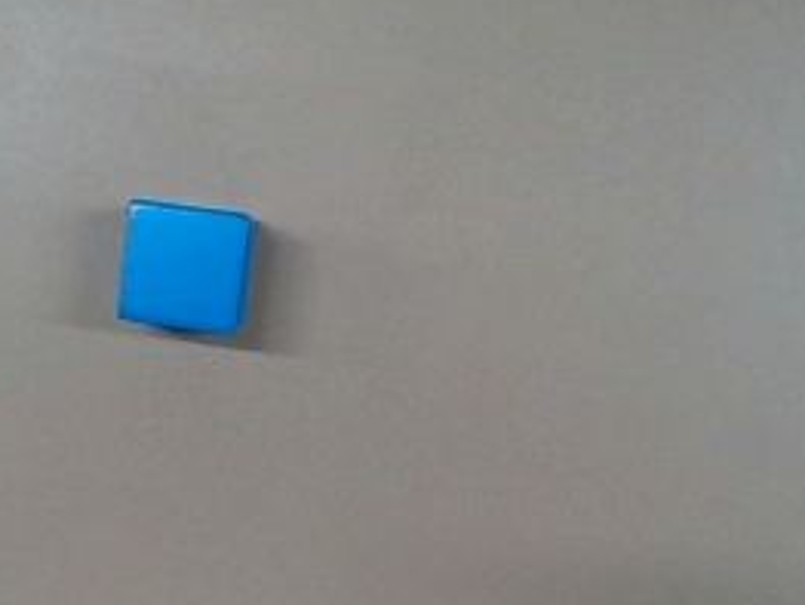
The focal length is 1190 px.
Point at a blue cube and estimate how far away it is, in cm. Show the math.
Location: (188, 265)
Edge pixels: (122, 260), (253, 277)
Span in the image = √((253 − 122)² + (277 − 260)²) = 132 px
Actual span ≈ 5.4 cm
Distance from the camera = focal length × actual span / span in the image = 1190 × 5.4 / 132 = 48.7 cm
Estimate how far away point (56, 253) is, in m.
0.535
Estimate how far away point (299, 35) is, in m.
0.515
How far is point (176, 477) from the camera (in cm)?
55.2
